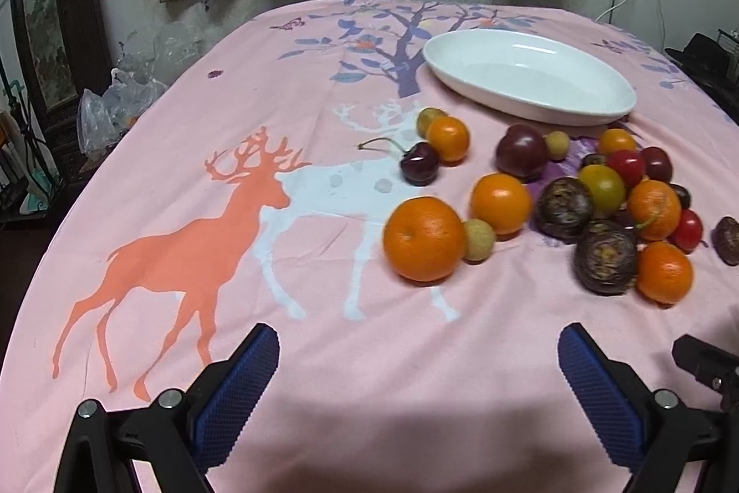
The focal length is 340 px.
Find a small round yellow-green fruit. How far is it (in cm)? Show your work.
Location: (478, 231)
Edges: (479, 219), (480, 261)
Size in the image = sqrt((480 - 479)^2 + (261 - 219)^2) = 42 px
Actual size ≈ 2.5 cm
Depth = focal length * actual size / size in the image = 340 * 2.5 / 42 = 20.2 cm
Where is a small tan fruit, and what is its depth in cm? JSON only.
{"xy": [559, 141], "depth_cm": 25.9}
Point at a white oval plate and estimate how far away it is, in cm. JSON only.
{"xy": [519, 74], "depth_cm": 38.3}
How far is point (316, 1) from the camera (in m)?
0.60
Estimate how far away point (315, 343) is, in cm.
16.4
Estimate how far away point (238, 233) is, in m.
0.21
